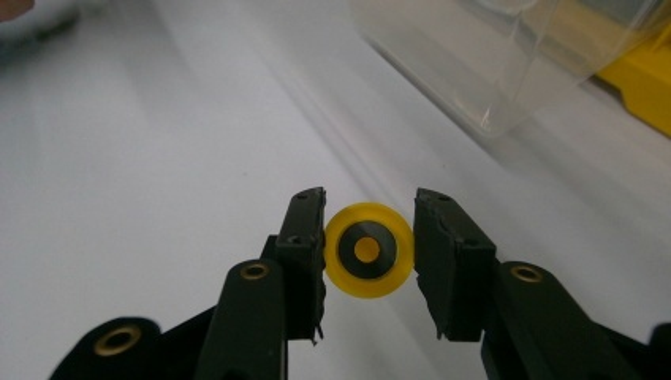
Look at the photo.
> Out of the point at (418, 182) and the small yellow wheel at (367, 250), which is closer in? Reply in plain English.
Measured from the camera, the closer of the point at (418, 182) and the small yellow wheel at (367, 250) is the small yellow wheel at (367, 250).
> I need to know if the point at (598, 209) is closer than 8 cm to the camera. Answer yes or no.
No.
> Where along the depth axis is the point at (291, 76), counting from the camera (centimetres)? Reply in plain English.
The point at (291, 76) lies at roughly 21.9 cm from the camera.
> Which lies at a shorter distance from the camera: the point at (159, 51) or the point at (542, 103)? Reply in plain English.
Looking at the point at (159, 51) and the point at (542, 103), the camera sits closer to the point at (542, 103).
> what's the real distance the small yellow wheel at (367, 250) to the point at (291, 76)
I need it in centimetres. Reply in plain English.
distance from the small yellow wheel at (367, 250) to the point at (291, 76) is roughly 16.1 cm
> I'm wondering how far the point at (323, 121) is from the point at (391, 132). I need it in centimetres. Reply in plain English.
Measured in 3D, the distance from the point at (391, 132) to the point at (323, 121) is 4.0 cm.
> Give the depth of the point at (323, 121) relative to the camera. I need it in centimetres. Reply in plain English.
The range from the camera to the point at (323, 121) is 19.8 cm.
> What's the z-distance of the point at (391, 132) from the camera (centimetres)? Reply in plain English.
Seen from the camera, the point at (391, 132) lies at a depth of 18.6 cm.
